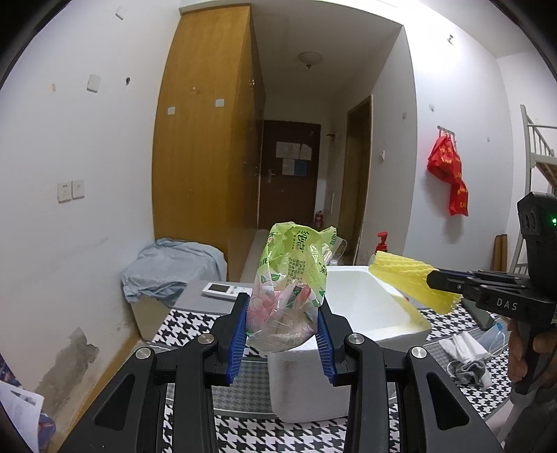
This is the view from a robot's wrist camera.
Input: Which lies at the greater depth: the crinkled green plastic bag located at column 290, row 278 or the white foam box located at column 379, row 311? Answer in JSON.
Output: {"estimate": "white foam box"}
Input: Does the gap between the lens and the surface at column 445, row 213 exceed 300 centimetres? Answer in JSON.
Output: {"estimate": false}
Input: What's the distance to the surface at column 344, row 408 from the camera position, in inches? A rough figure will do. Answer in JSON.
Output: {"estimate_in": 8}
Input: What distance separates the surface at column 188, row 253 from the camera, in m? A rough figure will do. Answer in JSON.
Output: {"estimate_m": 1.32}
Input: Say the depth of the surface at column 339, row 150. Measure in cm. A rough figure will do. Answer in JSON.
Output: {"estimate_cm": 297}
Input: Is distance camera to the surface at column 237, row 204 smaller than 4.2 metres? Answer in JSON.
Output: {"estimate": true}
